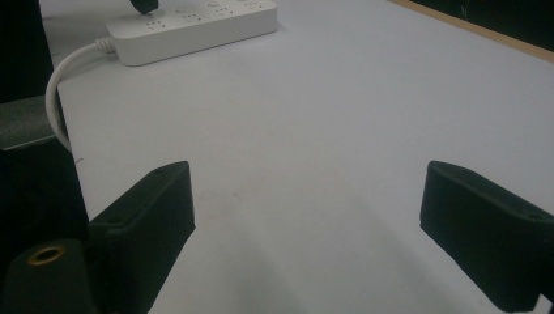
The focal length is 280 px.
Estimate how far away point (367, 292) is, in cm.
14.7
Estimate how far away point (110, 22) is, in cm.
31.4
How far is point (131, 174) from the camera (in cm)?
19.9
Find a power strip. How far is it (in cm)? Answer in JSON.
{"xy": [156, 35], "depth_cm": 29.9}
